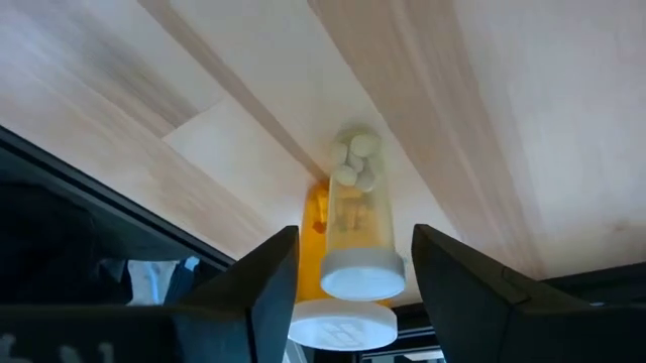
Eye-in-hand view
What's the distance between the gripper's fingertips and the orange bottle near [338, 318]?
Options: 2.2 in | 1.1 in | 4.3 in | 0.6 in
1.1 in
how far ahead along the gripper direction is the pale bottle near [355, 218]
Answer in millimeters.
7 mm
